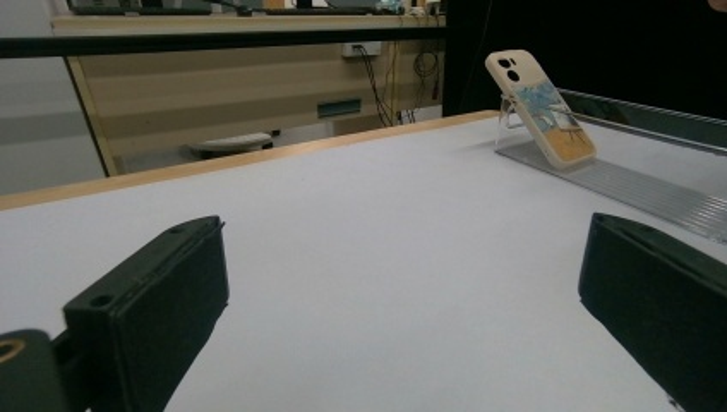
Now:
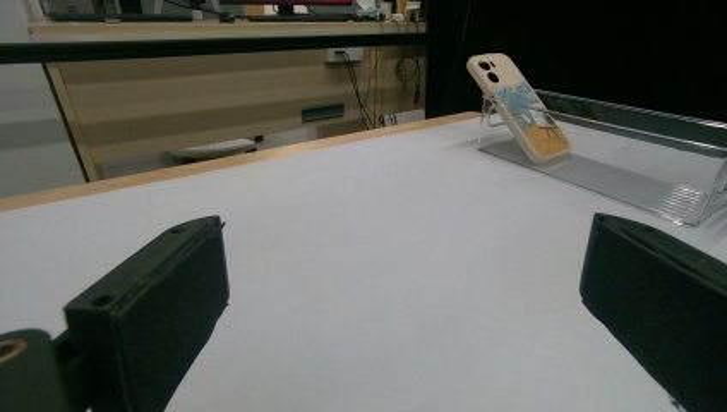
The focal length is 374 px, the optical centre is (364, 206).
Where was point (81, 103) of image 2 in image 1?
[100, 97]
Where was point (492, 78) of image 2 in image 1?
[512, 76]
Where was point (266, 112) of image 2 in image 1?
[282, 107]
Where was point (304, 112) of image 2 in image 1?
[320, 107]
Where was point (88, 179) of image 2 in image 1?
[107, 172]
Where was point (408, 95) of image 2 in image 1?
[427, 90]
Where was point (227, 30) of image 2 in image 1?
[244, 23]
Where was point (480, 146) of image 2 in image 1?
[498, 148]
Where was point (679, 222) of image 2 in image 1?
[717, 239]
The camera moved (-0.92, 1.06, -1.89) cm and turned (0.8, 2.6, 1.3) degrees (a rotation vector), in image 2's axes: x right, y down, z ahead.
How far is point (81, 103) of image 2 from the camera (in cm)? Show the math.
Same point in image 1: (100, 97)
Lens distortion: small
Corrected for the turn = (100, 97) rotated by (-0.8, -2.6, -1.3) degrees = (72, 105)
Shift in x = 72 - 81 = -9 px, too small to triangulate
Depth by eye ≈ 117.1 cm
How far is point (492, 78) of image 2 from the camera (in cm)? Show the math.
Same point in image 1: (512, 76)
Lens distortion: small
Corrected for the turn = (512, 76) rotated by (-0.8, -2.6, -1.3) degrees = (489, 81)
Shift in x = 489 - 492 = -3 px, too small to triangulate
Depth by eye ≈ 50.4 cm
